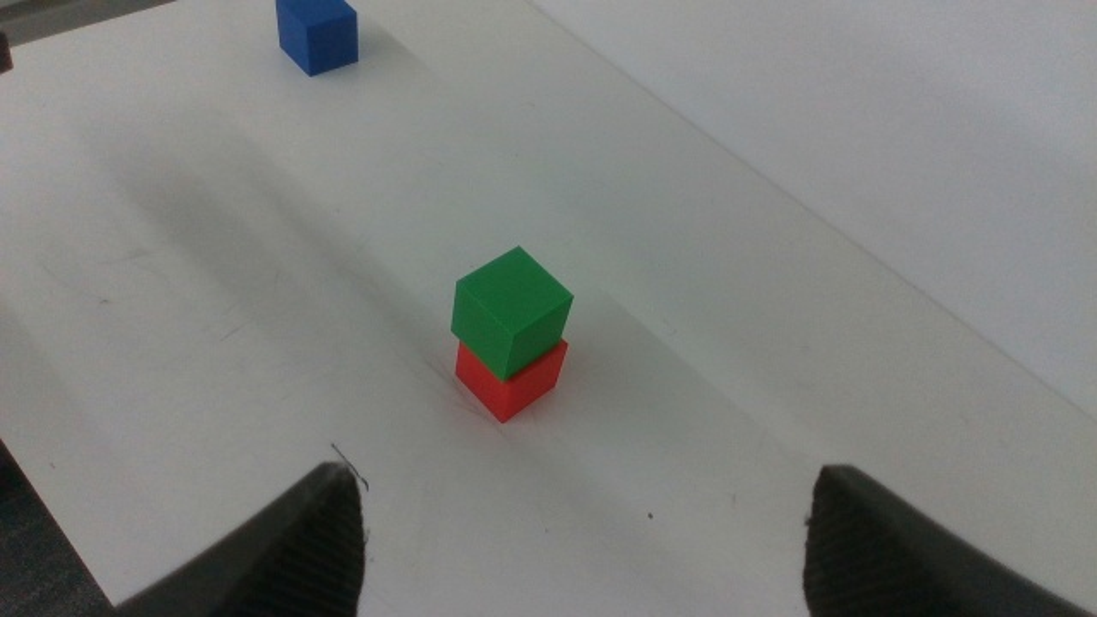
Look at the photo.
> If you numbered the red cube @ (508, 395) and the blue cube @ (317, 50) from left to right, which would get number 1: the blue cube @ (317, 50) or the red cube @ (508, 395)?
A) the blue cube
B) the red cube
A
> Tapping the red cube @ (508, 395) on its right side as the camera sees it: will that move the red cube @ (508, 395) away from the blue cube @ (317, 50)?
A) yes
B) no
B
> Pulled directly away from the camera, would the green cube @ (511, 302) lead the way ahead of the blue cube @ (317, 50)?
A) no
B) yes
A
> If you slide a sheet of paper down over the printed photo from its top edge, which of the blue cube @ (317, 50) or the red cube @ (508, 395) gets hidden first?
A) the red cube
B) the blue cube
B
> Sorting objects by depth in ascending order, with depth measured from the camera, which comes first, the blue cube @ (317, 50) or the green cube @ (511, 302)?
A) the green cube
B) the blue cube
A
